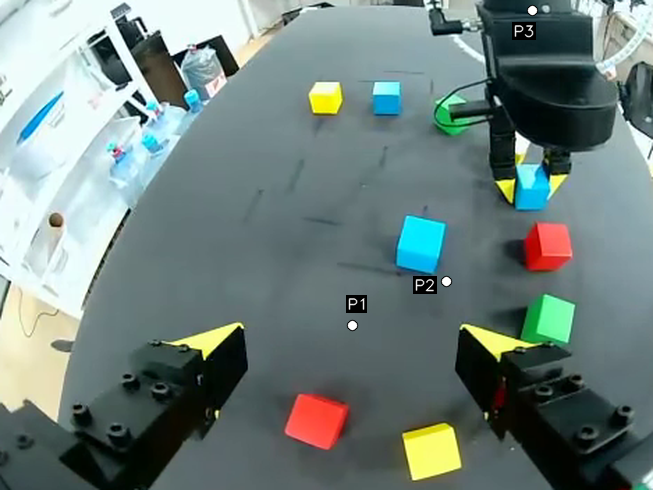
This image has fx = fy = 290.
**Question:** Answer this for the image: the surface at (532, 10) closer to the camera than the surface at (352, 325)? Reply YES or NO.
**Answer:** YES.

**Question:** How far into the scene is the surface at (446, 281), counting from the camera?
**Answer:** 21.2 cm.

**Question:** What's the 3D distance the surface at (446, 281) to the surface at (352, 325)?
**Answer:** 7.9 cm.

